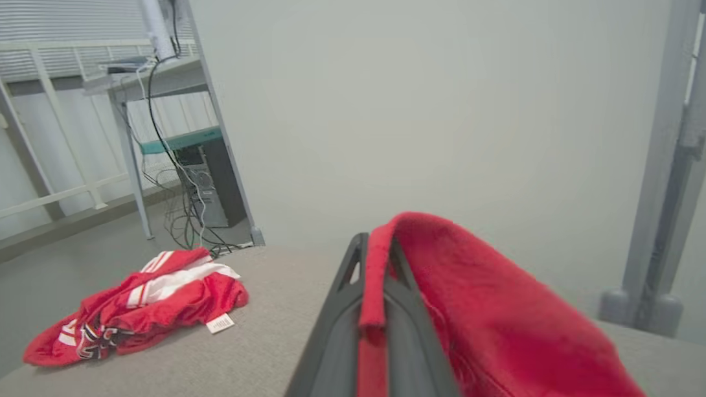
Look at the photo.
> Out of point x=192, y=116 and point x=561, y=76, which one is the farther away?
point x=192, y=116
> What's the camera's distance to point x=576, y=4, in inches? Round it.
Approximately 16 inches.
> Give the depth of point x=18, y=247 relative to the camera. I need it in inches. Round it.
Close to 67 inches.
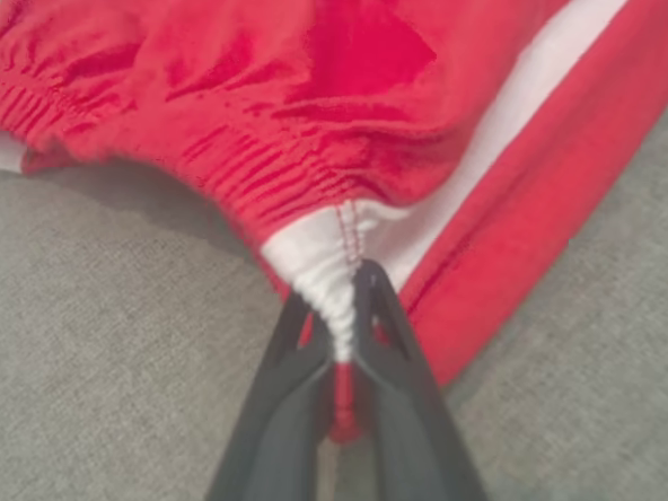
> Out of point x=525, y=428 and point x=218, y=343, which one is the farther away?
point x=218, y=343
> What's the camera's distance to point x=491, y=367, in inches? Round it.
Approximately 5 inches.
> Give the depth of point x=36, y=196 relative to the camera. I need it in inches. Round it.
Close to 7 inches.
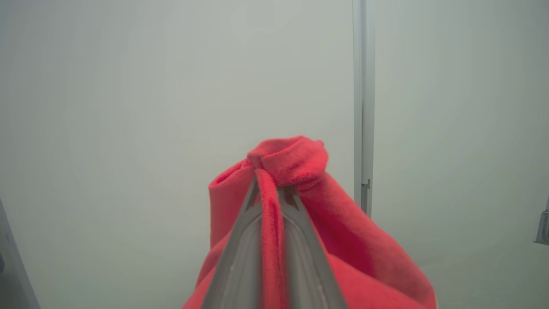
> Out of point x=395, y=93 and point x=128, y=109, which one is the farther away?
point x=395, y=93
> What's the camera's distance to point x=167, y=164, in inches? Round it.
Approximately 21 inches.
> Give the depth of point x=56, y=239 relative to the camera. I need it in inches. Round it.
Close to 19 inches.
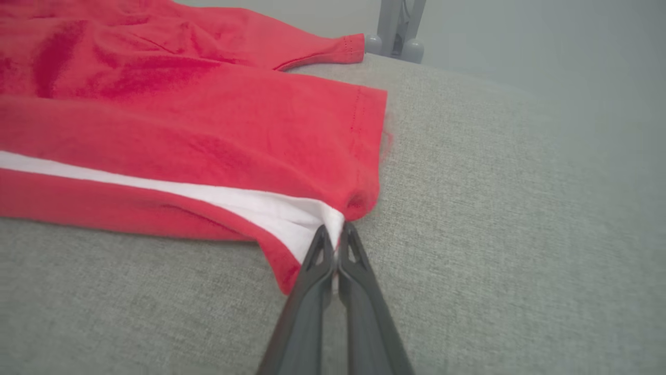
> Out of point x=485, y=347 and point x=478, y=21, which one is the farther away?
point x=478, y=21
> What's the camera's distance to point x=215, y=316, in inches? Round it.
Approximately 4 inches.
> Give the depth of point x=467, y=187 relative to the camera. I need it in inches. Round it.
Close to 6 inches.
